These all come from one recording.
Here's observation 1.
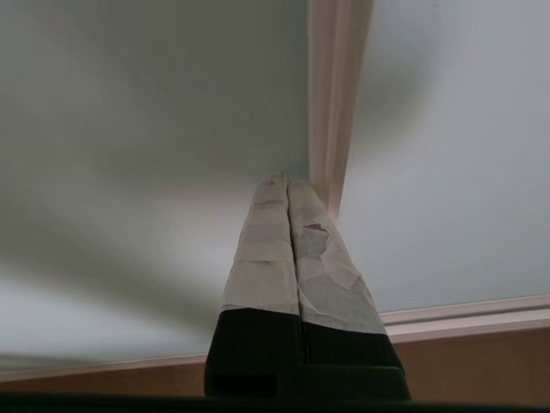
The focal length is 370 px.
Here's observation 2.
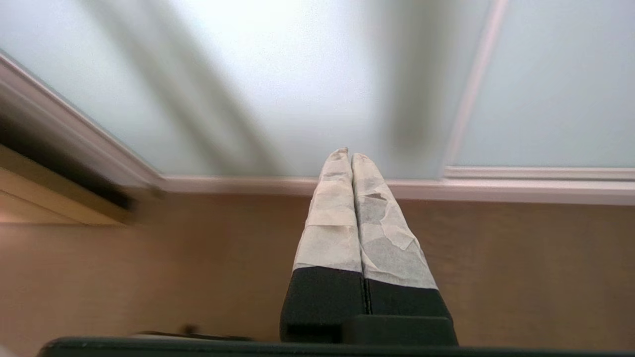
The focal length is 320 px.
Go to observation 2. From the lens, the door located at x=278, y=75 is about 556 mm away.
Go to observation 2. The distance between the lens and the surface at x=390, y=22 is 447 mm.
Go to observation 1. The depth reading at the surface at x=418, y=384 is 777 mm.
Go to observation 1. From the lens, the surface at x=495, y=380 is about 781 mm away.
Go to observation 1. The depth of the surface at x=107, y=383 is 787 mm.
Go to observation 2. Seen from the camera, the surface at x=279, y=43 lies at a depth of 497 mm.
